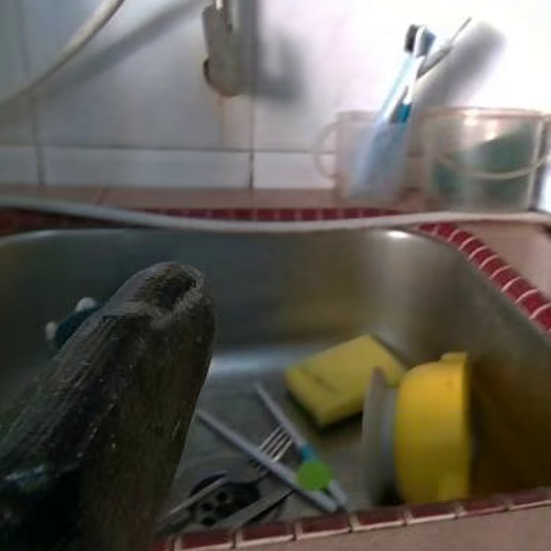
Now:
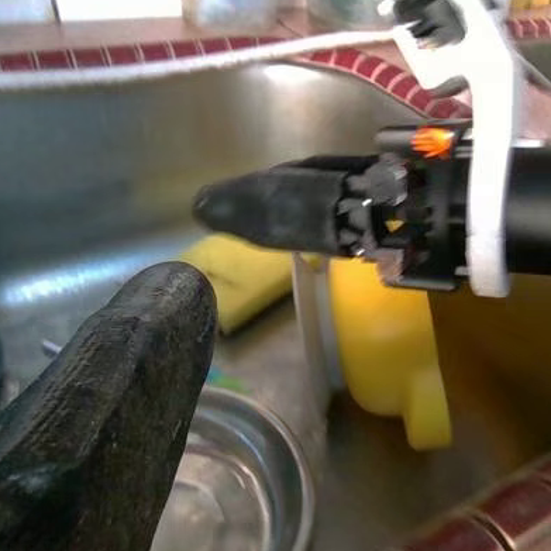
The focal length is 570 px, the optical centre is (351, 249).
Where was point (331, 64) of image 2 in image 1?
[434, 233]
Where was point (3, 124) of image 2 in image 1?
[203, 253]
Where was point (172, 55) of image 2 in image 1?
[320, 217]
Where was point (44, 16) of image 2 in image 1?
[243, 186]
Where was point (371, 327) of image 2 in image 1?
[416, 431]
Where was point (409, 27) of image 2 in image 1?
moved
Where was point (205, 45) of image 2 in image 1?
[344, 212]
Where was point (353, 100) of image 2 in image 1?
[444, 262]
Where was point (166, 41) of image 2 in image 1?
[319, 208]
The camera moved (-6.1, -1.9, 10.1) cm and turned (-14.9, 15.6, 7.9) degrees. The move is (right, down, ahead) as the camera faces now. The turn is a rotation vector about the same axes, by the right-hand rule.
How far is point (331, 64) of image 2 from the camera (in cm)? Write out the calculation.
Same point in image 1: (434, 233)
Lens distortion: small
With the camera's turn undone = (434, 233) rotated by (14.9, -15.6, -7.9) degrees = (264, 79)
Shift in x = 264 − 331 = -67 px
Pixels from centre = 264 − 351 = -87 px
Depth = (focal length × move right − pixels from centre × move ahead) / shift = (570 × (-6.1) − (-87) × 10.1) / (-67) = (-3477 − (-878.7)) / (-67) = -2598.3 / (-67) = 38.8 cm
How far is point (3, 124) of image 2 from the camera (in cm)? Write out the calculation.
Same point in image 1: (203, 253)
Lens distortion: small
With the camera's turn undone = (203, 253) rotated by (14.9, -15.6, -7.9) degrees = (3, 128)
Shift in y = 128 − 124 = 4 px, too small to triangulate
Depth ≈ 31.8 cm
